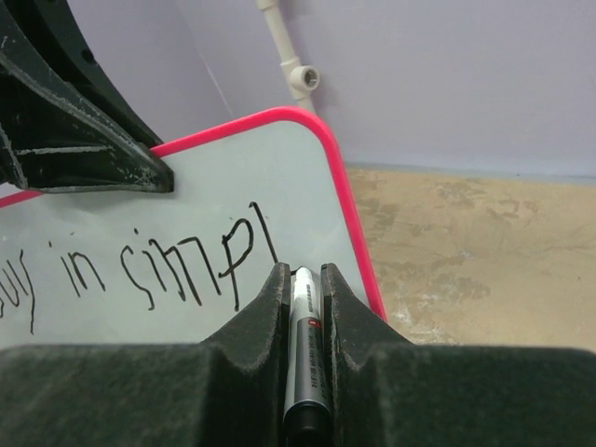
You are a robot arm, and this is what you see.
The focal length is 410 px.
(1) How far away does pixel (587, 58) sit from the point where this was shot? Report lengths in inches. Reply in plain English.
Solution: I'd estimate 16.2 inches.
(2) Depth comparison between pixel (32, 265) and pixel (558, 150): which is farther? Reply in plain English.
Solution: Pixel (558, 150) is further away.
(3) Find the distance between pixel (151, 307) and the camera. Report lengths in inches. Reply in plain English.
Solution: That's 10.5 inches.
